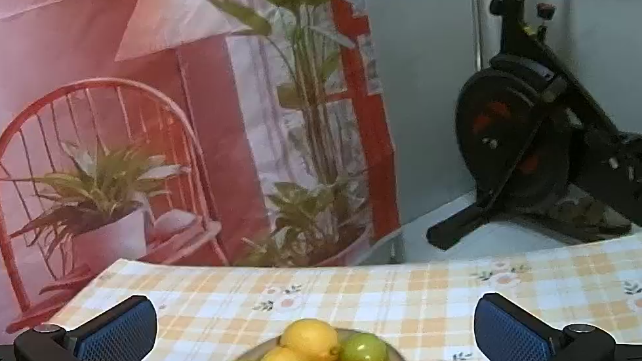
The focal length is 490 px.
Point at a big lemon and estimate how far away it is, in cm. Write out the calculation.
Location: (313, 338)
Endpoints: (289, 324), (338, 357)
Span in the image = sqrt((338 - 289)^2 + (357 - 324)^2) = 59 px
Actual span ≈ 5.7 cm
Depth = focal length * actual span / span in the image = 490 * 5.7 / 59 = 47.3 cm
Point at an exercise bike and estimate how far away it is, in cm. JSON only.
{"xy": [532, 131], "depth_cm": 130.3}
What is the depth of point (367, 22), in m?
1.11
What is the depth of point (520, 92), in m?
1.30
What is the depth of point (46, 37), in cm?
68.2
